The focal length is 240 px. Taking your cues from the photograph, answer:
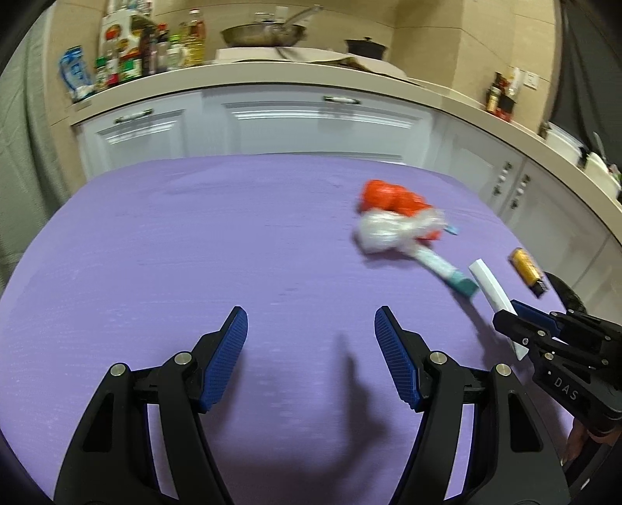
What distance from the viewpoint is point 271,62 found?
46.8 cm

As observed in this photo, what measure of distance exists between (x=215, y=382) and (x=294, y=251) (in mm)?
154

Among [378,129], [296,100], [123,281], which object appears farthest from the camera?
[378,129]

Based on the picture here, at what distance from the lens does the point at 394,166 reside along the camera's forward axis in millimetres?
408

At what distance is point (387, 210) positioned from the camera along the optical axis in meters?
0.249

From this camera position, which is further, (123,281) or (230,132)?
(230,132)

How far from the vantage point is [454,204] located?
0.329 meters

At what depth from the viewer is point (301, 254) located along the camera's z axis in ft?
0.706

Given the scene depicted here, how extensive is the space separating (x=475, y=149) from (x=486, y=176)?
4.07 inches

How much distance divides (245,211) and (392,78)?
72.5cm

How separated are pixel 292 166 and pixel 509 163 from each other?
2.097 feet

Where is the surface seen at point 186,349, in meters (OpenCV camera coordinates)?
(-0.085, 0.066, 0.137)

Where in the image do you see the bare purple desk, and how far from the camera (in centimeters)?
(194, 241), 21.3 centimeters

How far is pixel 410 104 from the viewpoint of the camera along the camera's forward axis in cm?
66.7

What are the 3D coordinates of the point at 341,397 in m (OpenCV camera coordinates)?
(0.017, 0.090, 0.127)

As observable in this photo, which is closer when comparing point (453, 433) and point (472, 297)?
point (453, 433)

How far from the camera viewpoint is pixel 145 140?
489 mm

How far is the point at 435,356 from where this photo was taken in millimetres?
74
